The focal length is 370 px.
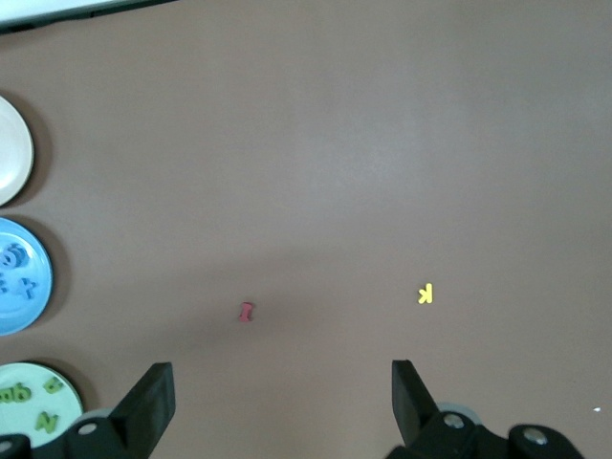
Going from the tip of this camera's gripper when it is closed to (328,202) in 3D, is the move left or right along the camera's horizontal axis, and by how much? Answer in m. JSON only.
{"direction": "right", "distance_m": 0.044}

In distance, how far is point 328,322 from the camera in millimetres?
629

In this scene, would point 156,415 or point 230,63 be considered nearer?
point 156,415

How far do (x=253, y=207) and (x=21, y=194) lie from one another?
0.397m

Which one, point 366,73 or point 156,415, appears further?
point 366,73

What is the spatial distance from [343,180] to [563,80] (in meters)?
0.386

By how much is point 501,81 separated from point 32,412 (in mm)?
966

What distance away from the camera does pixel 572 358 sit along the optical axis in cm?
62.6

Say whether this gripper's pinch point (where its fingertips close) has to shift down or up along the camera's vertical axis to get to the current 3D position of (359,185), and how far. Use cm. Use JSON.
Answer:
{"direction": "up", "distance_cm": 13.4}

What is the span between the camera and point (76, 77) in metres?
0.603

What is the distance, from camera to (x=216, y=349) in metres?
0.636

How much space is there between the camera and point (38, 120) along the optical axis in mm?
611

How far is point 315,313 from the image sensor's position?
2.060 ft

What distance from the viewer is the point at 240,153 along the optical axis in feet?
1.998

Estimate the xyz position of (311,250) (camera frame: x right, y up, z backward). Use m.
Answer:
(0.005, -0.032, -0.620)

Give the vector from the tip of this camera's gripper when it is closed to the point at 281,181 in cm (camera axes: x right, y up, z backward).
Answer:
(-3.3, 14.2, -44.8)

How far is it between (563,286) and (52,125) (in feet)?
2.944

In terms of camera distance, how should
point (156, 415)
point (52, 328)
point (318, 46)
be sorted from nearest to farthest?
point (156, 415) → point (318, 46) → point (52, 328)

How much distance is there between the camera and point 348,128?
0.602 meters

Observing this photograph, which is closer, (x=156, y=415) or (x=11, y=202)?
(x=156, y=415)

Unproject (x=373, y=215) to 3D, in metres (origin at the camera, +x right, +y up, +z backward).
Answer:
(0.108, 0.025, -0.614)

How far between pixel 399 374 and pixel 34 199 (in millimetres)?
704

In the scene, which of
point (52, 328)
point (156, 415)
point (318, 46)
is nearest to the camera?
point (156, 415)

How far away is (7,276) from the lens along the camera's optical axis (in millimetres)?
623

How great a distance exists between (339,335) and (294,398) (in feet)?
0.454

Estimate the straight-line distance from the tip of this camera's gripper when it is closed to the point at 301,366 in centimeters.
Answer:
50.3

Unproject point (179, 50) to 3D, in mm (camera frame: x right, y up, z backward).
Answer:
(-210, 294, -596)
